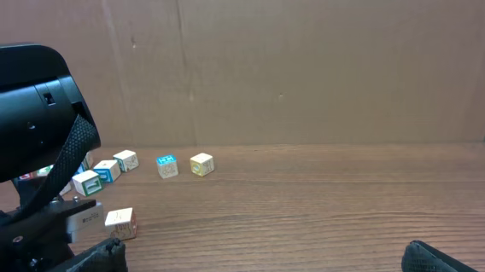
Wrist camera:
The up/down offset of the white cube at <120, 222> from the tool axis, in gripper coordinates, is 15.5 cm down.
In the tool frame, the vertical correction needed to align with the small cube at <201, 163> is 15.5 cm down.
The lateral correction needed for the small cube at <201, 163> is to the left.
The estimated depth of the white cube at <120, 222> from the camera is 34.9 cm.
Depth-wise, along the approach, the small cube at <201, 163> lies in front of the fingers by 37.5 cm.
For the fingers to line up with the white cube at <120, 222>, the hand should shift 19.1 cm to the left.
